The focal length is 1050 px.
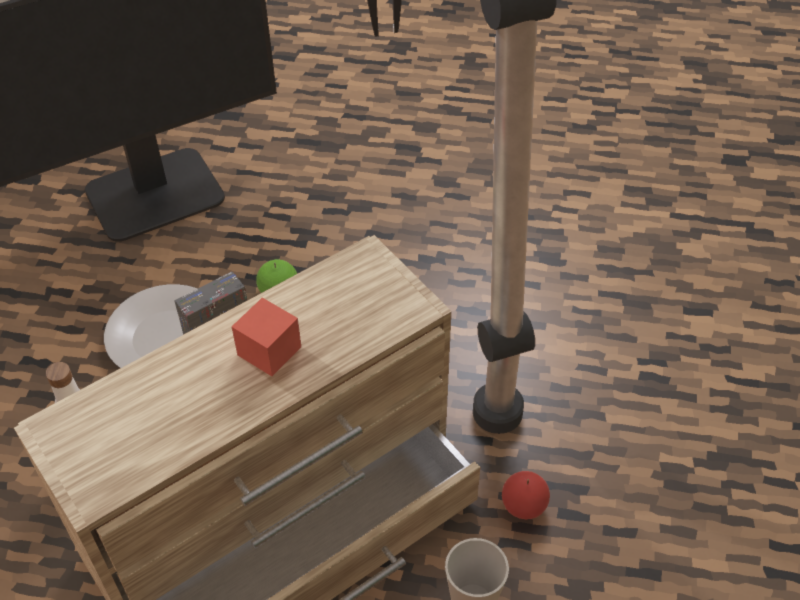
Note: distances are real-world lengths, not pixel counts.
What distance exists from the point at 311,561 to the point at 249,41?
874mm

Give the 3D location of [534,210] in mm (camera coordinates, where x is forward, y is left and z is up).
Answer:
(1871, -240, 159)

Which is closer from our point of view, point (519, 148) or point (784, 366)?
point (519, 148)

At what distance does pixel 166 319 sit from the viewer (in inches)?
67.27

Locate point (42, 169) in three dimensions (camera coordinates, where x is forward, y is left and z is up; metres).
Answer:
(1.742, 0.593, 0.216)

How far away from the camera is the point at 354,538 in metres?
1.439

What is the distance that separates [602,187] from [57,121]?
0.948 metres

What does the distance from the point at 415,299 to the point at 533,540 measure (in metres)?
0.396

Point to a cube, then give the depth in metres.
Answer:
(266, 336), 1.209 metres

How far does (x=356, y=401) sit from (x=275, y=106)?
37.67 inches

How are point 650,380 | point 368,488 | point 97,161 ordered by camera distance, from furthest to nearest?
point 97,161 > point 650,380 > point 368,488

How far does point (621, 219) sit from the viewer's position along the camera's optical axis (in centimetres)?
185.4

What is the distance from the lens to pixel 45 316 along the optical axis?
67.72 inches

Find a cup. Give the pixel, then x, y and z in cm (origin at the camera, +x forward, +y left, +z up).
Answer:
[476, 570], at (138.3, -10.1, -35.6)

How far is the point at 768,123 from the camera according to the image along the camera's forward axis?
6.626ft

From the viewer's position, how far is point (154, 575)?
123.8cm

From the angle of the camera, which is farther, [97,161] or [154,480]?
[97,161]

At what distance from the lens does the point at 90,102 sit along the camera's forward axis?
1699 mm

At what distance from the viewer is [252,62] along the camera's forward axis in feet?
5.916
